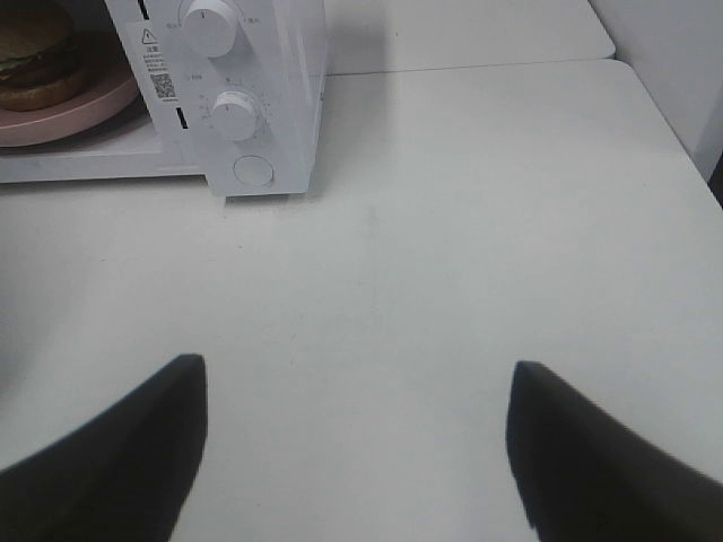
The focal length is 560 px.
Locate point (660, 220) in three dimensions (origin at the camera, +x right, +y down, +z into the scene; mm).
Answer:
(253, -24, 484)

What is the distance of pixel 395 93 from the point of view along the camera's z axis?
65.8cm

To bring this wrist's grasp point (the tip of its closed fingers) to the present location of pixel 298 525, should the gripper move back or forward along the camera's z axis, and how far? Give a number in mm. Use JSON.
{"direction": "forward", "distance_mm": 217}

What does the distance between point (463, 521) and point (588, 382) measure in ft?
0.420

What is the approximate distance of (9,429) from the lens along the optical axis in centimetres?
39.7

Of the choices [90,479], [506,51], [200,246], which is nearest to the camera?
[90,479]

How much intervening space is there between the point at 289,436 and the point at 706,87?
18.53 inches

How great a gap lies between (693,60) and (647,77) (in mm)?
91

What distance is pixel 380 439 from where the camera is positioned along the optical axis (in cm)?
36.9

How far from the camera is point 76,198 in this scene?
56.7 centimetres

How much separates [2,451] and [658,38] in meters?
0.692

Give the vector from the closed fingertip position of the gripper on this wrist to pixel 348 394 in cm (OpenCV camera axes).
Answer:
(-1.0, 7.0, 27.3)

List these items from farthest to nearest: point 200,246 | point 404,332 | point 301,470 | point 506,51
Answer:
point 506,51 → point 200,246 → point 404,332 → point 301,470

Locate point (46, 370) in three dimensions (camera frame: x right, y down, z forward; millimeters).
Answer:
(-236, 91, 428)

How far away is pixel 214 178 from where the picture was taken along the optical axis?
0.509 meters

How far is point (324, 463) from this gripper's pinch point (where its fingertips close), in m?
0.263

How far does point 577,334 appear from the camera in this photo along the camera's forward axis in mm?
411

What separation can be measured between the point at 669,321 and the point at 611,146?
21.2 cm

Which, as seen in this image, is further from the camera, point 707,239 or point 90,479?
point 707,239

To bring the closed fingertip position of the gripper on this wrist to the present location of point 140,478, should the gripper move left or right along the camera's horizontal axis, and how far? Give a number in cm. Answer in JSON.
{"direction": "left", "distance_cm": 3.3}

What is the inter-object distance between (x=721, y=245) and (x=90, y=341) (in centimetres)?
50.6

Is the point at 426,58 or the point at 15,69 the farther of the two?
the point at 426,58

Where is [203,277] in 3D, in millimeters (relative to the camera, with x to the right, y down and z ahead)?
(-134, 24, 481)

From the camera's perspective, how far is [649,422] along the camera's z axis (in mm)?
362

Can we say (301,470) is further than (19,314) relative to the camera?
No

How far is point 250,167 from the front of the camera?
498 millimetres

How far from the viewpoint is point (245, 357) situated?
1.382 ft
